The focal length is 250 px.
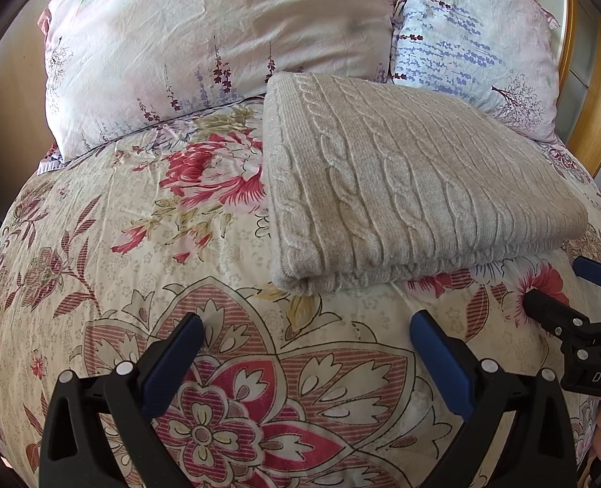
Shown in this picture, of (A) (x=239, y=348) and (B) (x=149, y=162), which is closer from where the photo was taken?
(A) (x=239, y=348)

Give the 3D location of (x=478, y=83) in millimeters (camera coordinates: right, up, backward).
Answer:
(246, 226, -223)

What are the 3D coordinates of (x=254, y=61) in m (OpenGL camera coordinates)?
(-0.052, 0.200, -0.216)

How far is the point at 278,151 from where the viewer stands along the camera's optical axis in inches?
4.74

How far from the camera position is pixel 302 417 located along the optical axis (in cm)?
8.1

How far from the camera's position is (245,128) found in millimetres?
222

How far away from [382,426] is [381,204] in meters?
0.10

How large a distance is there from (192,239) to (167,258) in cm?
1.9

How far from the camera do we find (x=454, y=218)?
0.10m

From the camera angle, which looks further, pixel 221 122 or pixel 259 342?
pixel 221 122

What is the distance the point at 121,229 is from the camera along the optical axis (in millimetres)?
149

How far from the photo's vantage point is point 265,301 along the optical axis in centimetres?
11.5

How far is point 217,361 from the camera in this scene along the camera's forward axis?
97 millimetres

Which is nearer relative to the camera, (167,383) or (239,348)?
(167,383)

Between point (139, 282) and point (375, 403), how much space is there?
0.453ft

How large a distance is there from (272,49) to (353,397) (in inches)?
11.95

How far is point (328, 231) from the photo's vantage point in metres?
0.10

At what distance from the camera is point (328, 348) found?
101 millimetres

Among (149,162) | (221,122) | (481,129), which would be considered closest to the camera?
(481,129)

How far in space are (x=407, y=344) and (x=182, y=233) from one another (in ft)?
0.46

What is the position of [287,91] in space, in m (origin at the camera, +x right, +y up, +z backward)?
(-0.010, 0.108, -0.152)

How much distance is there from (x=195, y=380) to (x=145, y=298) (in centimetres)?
5.5

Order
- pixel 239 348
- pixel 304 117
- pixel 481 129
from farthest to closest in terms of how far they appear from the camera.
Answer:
1. pixel 481 129
2. pixel 304 117
3. pixel 239 348
